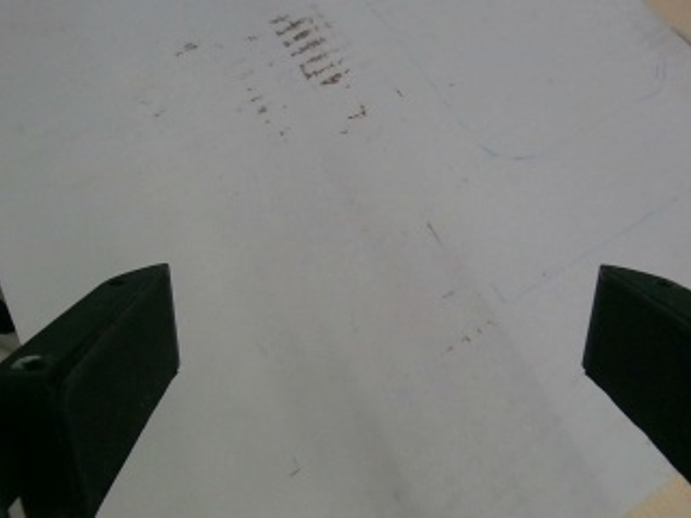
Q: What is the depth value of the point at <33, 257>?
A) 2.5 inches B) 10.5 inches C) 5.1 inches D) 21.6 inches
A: B)
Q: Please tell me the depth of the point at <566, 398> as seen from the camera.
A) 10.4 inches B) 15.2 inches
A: A)
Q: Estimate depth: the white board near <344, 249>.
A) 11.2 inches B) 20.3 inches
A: A)
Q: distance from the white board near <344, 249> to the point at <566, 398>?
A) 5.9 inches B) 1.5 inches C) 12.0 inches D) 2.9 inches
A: A)
